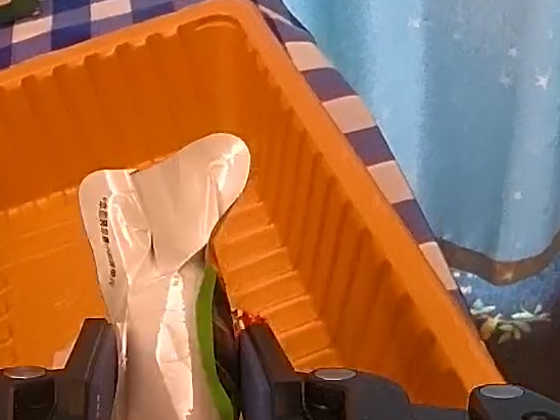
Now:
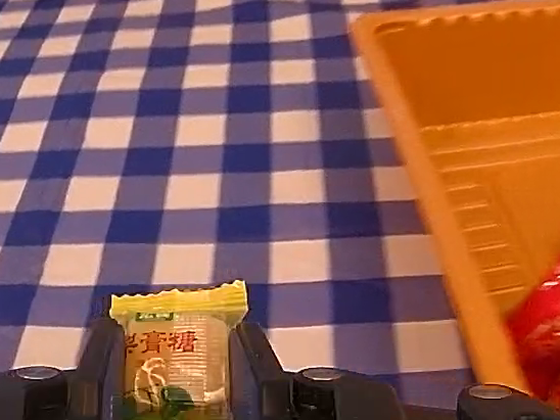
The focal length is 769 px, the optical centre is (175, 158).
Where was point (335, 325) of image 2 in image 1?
out of view
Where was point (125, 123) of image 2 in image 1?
out of view
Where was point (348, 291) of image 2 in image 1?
out of view
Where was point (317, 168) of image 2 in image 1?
out of view
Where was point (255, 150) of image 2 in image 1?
out of view
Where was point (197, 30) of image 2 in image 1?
out of view
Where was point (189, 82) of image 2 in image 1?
out of view
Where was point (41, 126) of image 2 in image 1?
out of view
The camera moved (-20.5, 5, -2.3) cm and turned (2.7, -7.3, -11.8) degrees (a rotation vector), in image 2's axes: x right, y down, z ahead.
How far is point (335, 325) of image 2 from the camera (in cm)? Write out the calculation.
In image 1: out of view, so can't triangulate
Depth: about 32.1 cm
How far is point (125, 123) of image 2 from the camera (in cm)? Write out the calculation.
In image 1: out of view, so can't triangulate
Depth: about 46.0 cm
